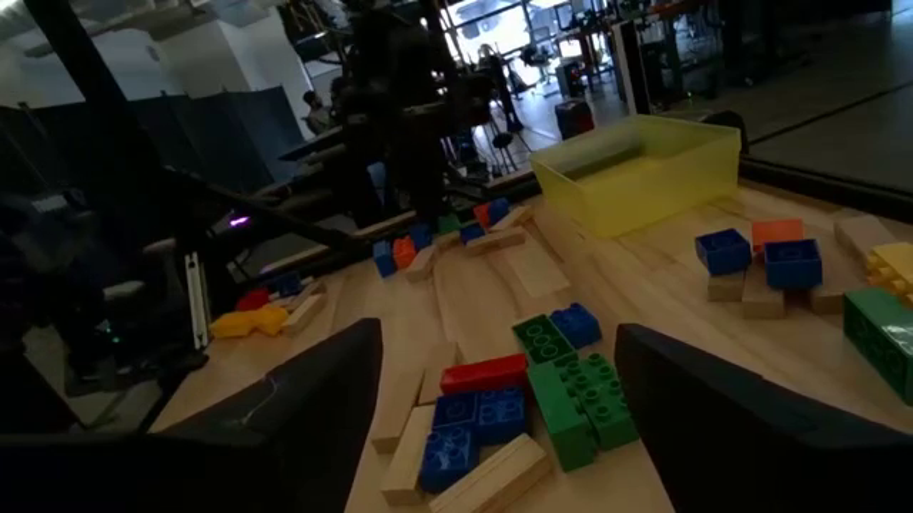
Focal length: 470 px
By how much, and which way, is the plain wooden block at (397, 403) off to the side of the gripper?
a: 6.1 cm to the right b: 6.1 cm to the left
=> b
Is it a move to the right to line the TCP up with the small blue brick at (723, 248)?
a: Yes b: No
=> a
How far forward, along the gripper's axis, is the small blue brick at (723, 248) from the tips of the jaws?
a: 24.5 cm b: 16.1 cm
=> a
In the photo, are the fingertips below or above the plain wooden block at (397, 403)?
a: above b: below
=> a
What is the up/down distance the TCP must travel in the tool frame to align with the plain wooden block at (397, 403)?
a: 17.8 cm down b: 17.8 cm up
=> a
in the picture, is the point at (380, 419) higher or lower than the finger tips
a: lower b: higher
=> a
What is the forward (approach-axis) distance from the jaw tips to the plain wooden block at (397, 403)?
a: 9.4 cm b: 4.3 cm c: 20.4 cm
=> c
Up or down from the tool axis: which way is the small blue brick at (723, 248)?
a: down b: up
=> a
